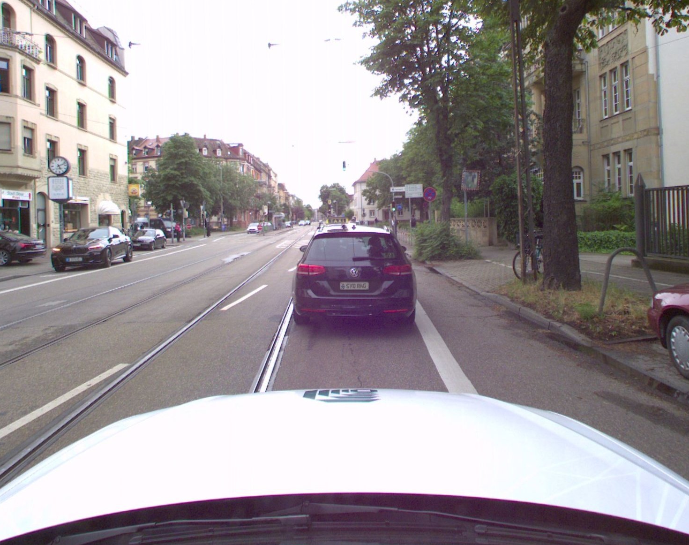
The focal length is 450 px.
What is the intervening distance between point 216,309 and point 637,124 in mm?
20849

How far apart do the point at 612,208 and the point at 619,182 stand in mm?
5068

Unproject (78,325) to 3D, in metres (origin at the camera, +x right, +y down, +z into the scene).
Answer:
(-4.14, 0.79, 7.15)

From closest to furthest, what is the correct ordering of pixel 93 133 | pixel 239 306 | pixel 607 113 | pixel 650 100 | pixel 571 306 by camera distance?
pixel 571 306
pixel 239 306
pixel 650 100
pixel 607 113
pixel 93 133

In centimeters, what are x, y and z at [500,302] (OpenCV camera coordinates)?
(290, 51, 863)

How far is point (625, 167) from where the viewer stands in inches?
834

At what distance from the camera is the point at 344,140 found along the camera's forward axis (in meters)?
40.7

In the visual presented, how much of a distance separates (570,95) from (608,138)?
17130 mm

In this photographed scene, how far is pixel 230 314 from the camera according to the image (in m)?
7.66

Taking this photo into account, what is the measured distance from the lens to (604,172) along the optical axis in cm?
2289

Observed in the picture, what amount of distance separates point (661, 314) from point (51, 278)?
53.0 ft

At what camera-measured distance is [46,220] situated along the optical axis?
28.7m

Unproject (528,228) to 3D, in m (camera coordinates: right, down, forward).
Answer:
(3.81, -0.93, 9.42)

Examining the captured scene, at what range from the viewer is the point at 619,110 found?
840 inches

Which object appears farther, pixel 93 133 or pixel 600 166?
pixel 93 133

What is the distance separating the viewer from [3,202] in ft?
87.4

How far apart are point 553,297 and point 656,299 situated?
2788 millimetres

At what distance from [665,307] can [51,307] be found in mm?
9918

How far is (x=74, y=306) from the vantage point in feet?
29.3

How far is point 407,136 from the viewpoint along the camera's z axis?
47.6 m

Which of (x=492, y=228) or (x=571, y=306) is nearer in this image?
(x=571, y=306)

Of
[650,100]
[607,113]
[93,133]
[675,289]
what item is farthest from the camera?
[93,133]

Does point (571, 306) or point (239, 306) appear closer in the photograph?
point (571, 306)
